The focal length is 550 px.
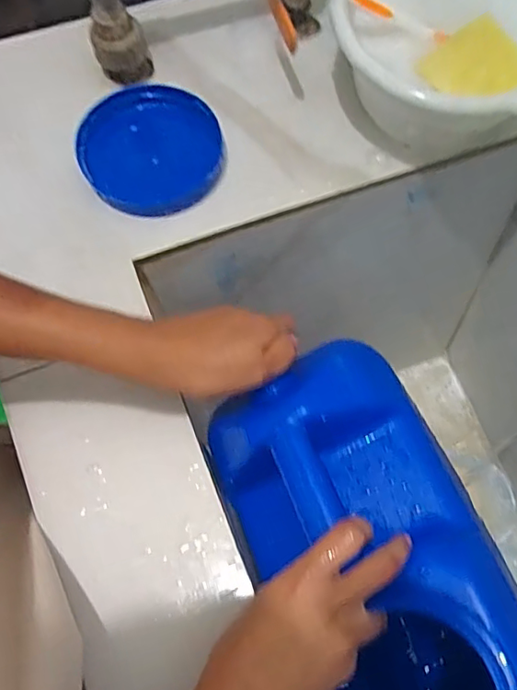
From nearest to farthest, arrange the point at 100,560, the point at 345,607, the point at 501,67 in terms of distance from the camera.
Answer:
the point at 345,607 < the point at 100,560 < the point at 501,67

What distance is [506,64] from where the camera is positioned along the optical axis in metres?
0.493

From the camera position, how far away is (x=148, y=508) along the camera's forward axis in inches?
15.91

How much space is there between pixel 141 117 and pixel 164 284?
148mm

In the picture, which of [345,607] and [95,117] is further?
[95,117]

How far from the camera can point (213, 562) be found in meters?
0.384

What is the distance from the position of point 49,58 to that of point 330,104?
10.52 inches

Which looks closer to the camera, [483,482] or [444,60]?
[444,60]

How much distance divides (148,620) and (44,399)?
18.7 cm

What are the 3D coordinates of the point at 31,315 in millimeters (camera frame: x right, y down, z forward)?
(-131, -13, 345)

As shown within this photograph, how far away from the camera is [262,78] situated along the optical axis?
568 millimetres

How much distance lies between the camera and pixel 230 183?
1.718 feet

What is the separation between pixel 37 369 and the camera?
17.84 inches

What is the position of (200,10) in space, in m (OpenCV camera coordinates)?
(-0.052, -0.309, 0.606)

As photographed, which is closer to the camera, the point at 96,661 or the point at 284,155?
the point at 96,661

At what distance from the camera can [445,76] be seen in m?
0.502

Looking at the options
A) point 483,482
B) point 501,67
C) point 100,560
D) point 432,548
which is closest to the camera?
point 432,548

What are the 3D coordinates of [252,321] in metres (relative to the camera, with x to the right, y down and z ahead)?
(-0.003, -0.012, 0.384)

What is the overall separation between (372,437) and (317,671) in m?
0.182

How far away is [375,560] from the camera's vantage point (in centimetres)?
31.0

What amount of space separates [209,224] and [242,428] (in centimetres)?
19.7

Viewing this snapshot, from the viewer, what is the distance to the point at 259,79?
568mm

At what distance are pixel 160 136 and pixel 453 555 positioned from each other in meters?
0.436
